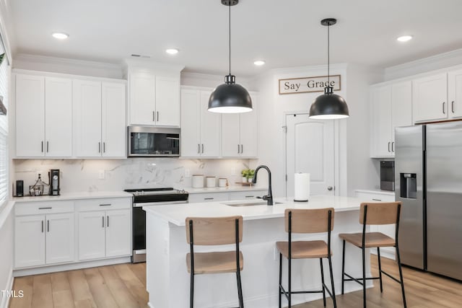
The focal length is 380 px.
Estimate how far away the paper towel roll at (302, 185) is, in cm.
377.1
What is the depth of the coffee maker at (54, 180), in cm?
476.2
